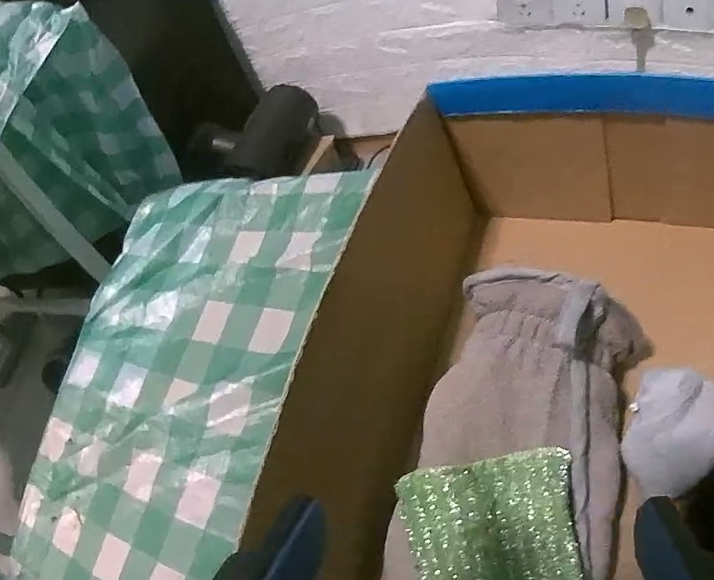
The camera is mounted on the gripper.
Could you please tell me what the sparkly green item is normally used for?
It looks like a scouring pad, which is normally used for scrubbing dishes and surfaces clean.

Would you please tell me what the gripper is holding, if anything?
The gripper doesn't appear to be holding anything, as its dark fingers are spread wide apart.

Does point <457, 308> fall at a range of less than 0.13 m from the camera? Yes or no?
No

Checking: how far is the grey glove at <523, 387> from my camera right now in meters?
Around 0.208 m

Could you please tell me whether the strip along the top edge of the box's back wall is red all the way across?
The strip along the top edge of the box's back wall is actually blue, not red.

